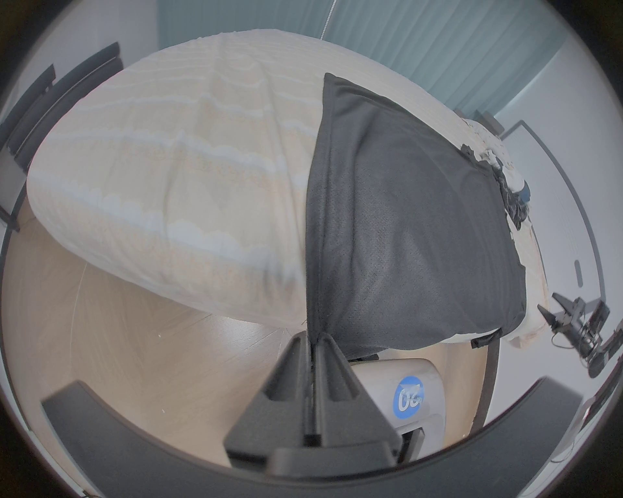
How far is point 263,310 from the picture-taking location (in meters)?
0.13

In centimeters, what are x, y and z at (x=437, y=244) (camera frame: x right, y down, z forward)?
(14.2, -0.5, 16.2)

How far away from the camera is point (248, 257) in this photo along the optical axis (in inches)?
4.20

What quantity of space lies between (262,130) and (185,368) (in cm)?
60.9

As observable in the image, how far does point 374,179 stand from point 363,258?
3.42 inches

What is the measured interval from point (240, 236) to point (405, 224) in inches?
5.86

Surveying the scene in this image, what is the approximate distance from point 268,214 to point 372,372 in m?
0.34

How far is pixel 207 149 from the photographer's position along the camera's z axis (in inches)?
4.61

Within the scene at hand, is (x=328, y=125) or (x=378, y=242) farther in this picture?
(x=328, y=125)

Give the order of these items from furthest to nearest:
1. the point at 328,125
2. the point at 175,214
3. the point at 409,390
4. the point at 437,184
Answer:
the point at 409,390, the point at 437,184, the point at 328,125, the point at 175,214

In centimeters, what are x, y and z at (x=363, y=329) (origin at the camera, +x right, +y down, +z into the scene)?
(4.4, 6.7, 13.0)

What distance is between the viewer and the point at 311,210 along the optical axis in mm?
128

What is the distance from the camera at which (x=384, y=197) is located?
0.16 meters

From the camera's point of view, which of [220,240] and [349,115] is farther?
[349,115]

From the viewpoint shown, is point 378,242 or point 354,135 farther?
point 354,135

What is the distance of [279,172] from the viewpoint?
0.13 m

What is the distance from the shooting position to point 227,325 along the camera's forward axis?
1.445 feet

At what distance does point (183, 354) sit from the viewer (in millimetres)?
372

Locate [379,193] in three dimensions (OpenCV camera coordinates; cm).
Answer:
(6.8, -5.6, 15.7)

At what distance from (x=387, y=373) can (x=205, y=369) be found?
485mm

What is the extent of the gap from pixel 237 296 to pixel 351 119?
9.41 inches

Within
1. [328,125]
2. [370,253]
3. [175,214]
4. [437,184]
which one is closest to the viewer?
[175,214]

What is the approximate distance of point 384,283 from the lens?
13.5 centimetres
